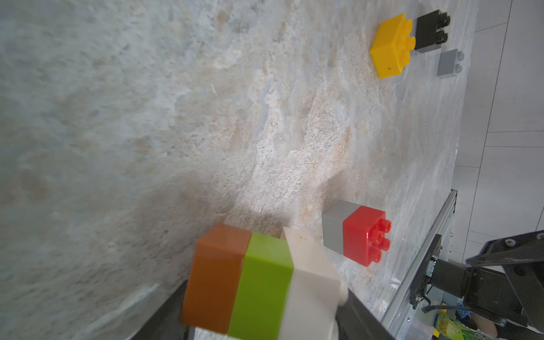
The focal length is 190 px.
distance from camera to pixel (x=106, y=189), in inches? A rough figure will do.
Approx. 3 in.
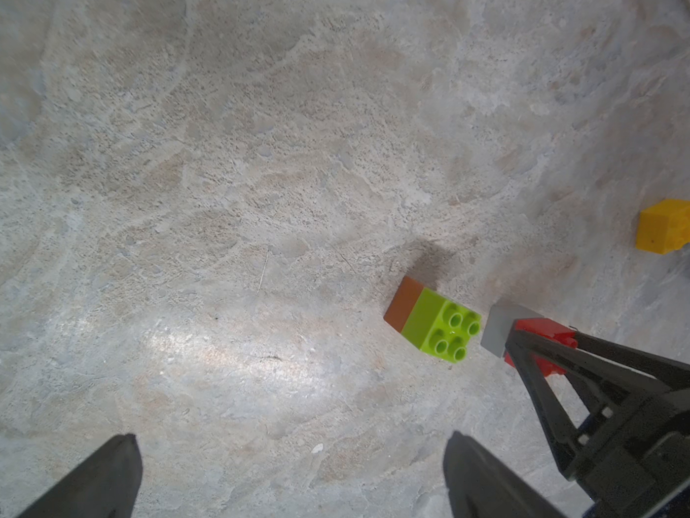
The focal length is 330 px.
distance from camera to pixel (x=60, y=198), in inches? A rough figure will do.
Approx. 5 in.
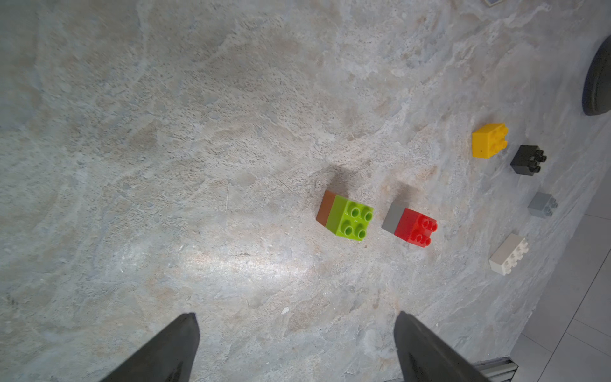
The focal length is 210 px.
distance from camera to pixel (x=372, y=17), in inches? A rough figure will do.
Approx. 7 in.
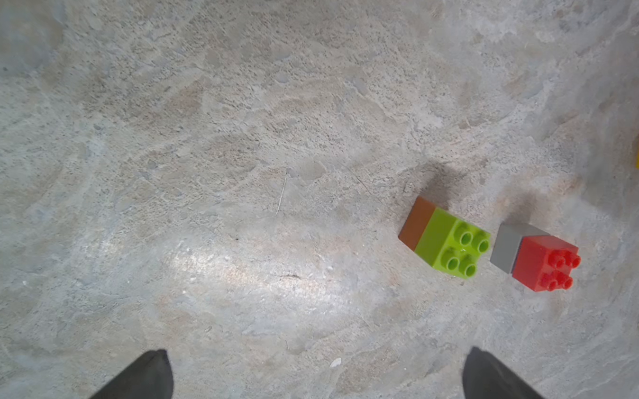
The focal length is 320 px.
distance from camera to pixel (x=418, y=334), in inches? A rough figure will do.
Approx. 10 in.
